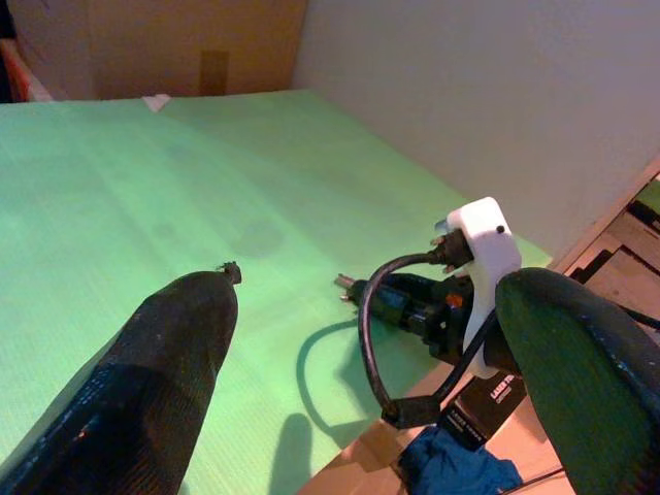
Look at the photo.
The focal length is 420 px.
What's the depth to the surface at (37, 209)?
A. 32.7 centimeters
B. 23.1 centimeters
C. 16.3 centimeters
A

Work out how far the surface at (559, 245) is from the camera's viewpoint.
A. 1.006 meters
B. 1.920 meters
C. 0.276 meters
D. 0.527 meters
D

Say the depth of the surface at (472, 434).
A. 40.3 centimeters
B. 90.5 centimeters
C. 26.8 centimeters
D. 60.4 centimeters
B

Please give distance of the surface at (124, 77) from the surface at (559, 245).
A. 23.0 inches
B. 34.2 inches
A

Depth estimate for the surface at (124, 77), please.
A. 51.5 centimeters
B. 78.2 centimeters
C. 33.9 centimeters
A

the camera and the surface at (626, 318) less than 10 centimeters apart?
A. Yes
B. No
A

